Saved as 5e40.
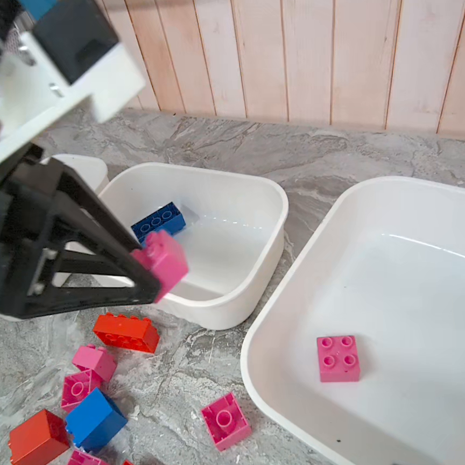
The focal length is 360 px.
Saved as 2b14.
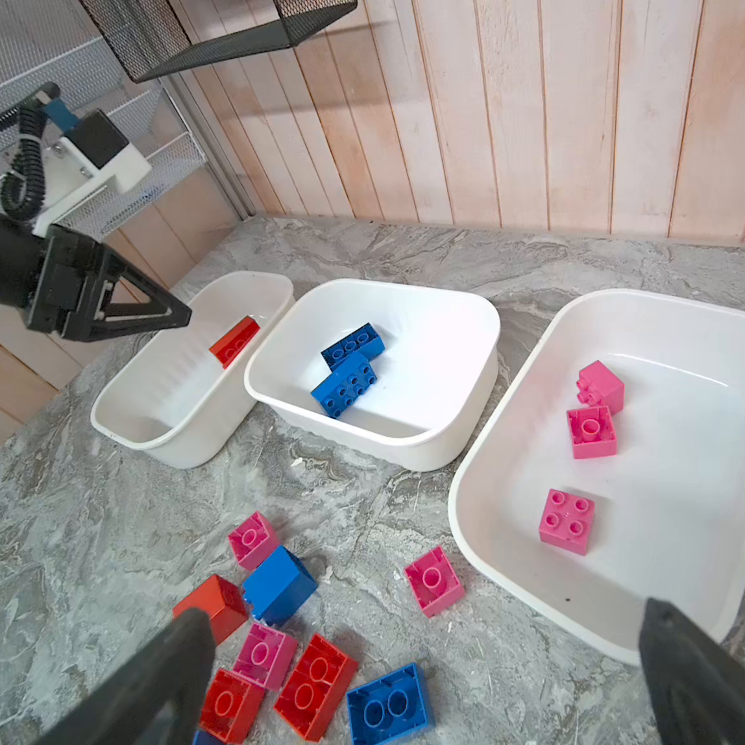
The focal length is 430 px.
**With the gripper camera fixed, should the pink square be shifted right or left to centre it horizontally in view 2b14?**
Left.

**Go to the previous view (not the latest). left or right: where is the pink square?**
Right.

